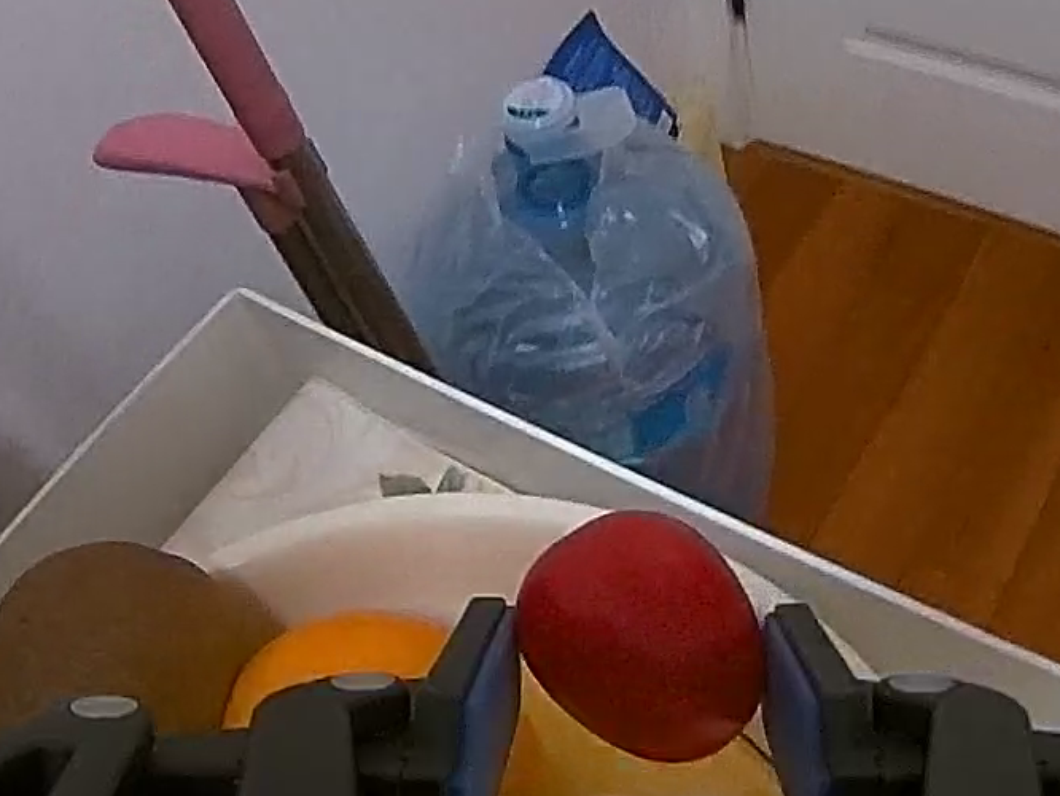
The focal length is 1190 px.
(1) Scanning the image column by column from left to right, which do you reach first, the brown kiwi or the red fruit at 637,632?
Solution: The brown kiwi
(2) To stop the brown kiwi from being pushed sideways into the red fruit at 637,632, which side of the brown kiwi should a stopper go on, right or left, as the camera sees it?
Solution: Right
